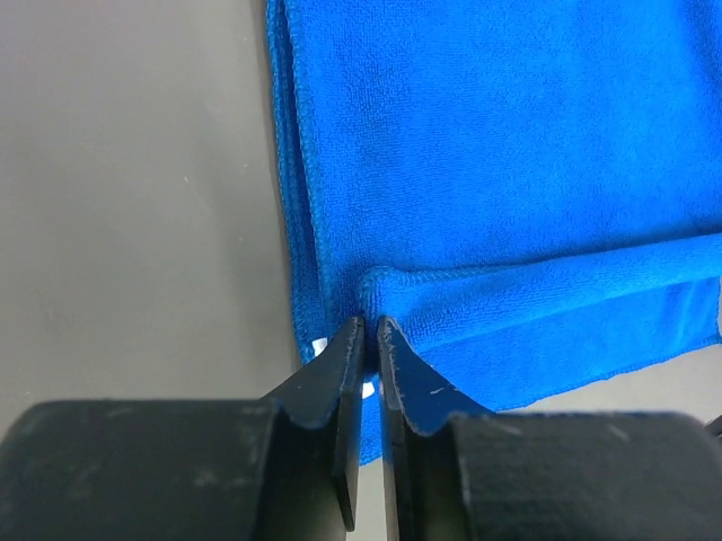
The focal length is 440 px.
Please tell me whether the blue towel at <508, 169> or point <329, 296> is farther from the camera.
The blue towel at <508, 169>
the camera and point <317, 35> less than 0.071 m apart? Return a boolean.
False
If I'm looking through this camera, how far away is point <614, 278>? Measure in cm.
20.6 cm
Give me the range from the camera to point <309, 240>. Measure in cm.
15.9 cm
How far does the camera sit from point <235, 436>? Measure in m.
0.033 m
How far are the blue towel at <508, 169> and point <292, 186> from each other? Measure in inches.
3.9 in
